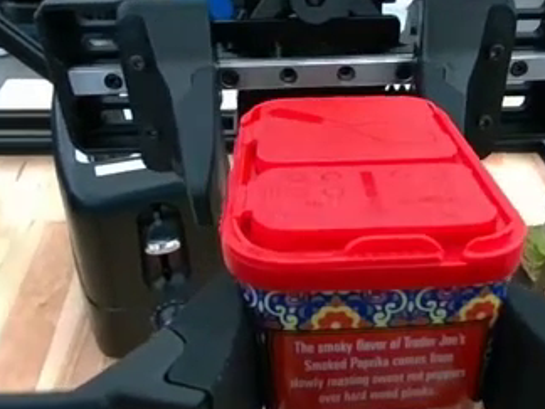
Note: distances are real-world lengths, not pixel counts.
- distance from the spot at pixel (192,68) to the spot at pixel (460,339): 11.0 centimeters
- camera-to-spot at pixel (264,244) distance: 7.7 centimeters
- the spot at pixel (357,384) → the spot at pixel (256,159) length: 3.9 centimeters
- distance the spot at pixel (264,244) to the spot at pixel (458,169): 3.3 centimeters
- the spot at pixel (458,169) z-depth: 8.4 centimeters
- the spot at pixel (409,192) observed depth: 8.1 centimeters
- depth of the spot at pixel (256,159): 9.0 centimeters
